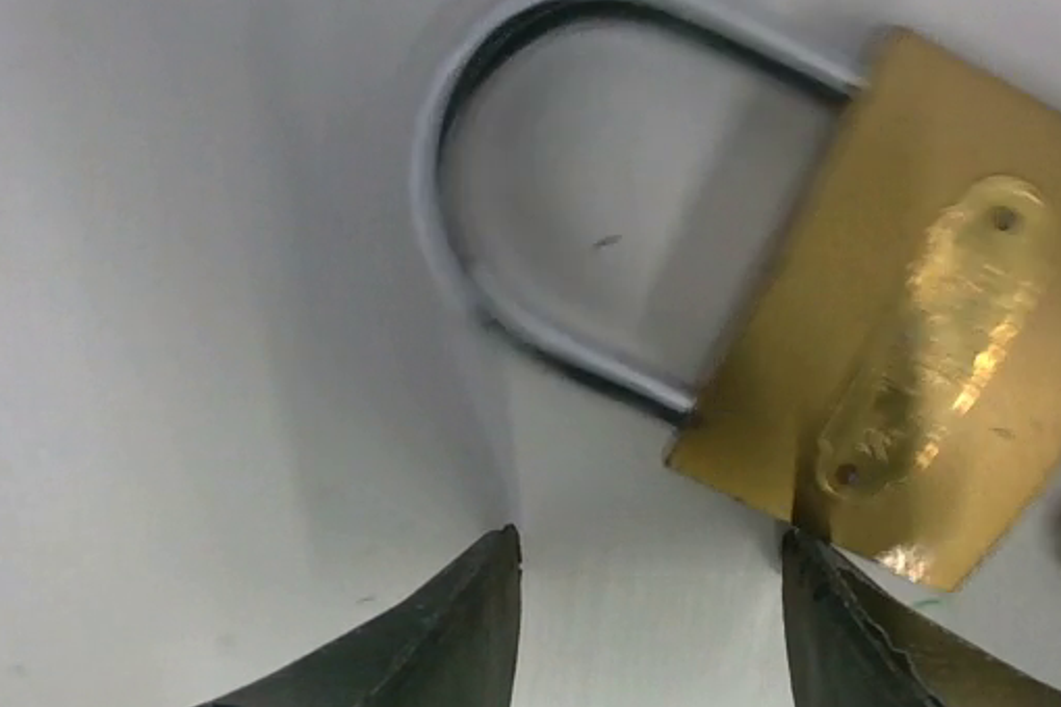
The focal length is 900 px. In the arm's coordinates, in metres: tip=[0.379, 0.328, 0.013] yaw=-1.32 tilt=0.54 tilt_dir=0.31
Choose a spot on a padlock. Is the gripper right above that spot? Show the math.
Padlock: pixel (991, 240)
Going straight down, the gripper lands at: (649, 542)
Gap right in the picture ~ 0.045 m
Gap up in the picture ~ 0.051 m
Picture right, in the arm's axes = (cos(yaw), sin(yaw)) = (cos(-1.32), sin(-1.32)) = (0.248, -0.969)
Picture up, in the arm's axes = (-sin(yaw), cos(yaw)) = (0.969, 0.248)
Move = gap right * picture right + gap up * picture up = 0.045 * (0.248, -0.969) + 0.051 * (0.969, 0.248) = (0.061, -0.031) m
Target = tip + move = (0.379, 0.328) + (0.061, -0.031) = (0.440, 0.297) m
Length of the move = sqrt(0.061**2 + (-0.031)**2) = 0.068 m
Lined up (within 0.02 m)? 0.068 >= 0.02, so no
